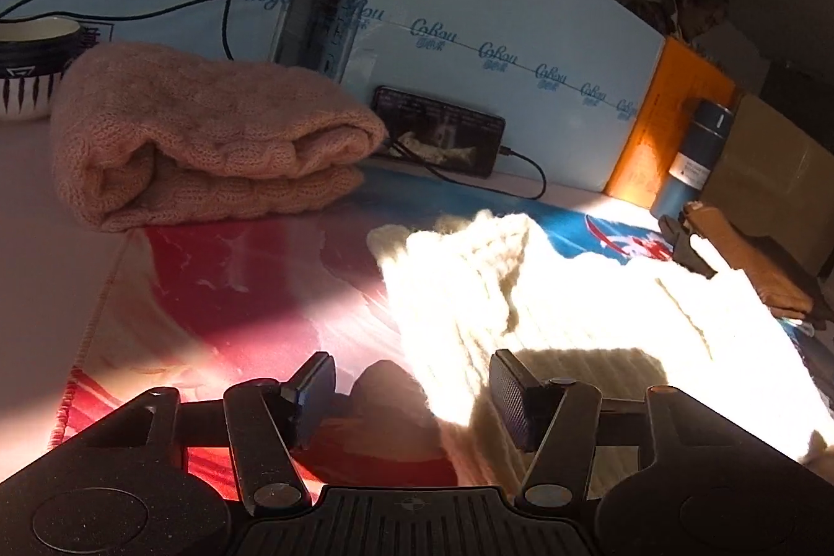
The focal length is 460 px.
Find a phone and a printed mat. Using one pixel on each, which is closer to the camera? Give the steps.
Phone: pixel (444, 129), depth: about 47.5 cm
Printed mat: pixel (240, 293), depth: about 20.7 cm
Comparison: 20.7 < 47.5
Closer: printed mat
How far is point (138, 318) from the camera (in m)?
0.167
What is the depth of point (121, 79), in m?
0.198
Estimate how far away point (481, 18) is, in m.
0.441
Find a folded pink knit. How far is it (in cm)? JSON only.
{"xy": [196, 132], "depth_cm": 21.0}
